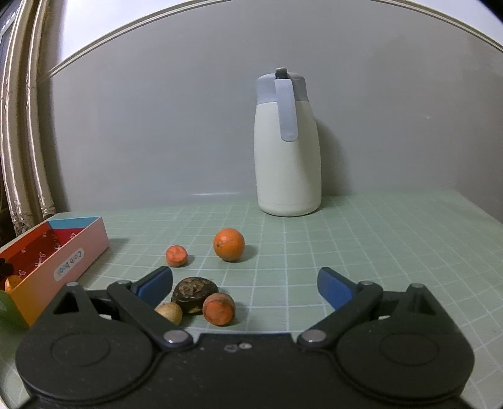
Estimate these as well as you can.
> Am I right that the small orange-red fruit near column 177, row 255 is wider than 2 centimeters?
Yes
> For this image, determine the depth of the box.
Approx. 27.4 centimeters
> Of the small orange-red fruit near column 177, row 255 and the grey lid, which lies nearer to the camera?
The small orange-red fruit
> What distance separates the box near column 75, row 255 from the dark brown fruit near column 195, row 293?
Approx. 21.1 centimeters
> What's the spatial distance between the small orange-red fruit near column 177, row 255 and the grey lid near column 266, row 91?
Approx. 31.0 centimeters
